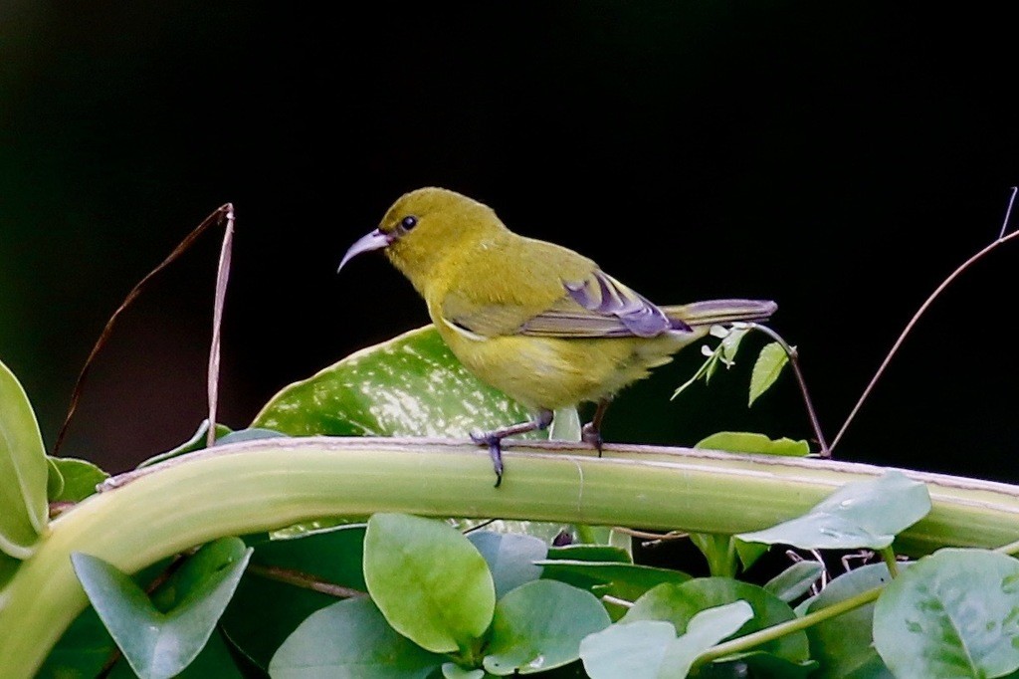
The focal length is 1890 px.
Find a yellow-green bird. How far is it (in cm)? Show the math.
Position in the image: (535, 309)
Endpoints: (361, 239), (661, 364)
Size in pixels = sqrt((661 - 361)^2 + (364 - 239)^2) = 325 px
Actual size ≈ 8.5 cm
Distance from the camera = focal length * actual size / size in pixels = 1890 * 8.5 / 325 = 49.4 cm
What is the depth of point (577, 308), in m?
0.489
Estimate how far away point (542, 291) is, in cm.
50.3
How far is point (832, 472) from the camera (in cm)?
29.2
